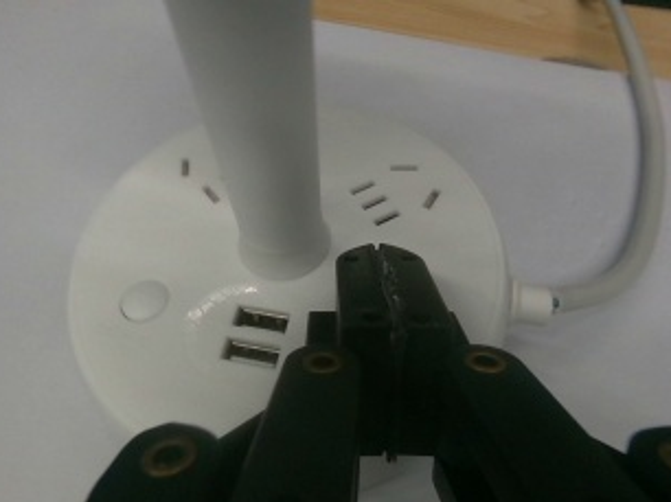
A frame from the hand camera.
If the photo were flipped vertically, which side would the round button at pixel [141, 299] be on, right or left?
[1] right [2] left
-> 2
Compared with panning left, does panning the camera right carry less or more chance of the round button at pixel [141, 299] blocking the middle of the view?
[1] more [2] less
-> 2
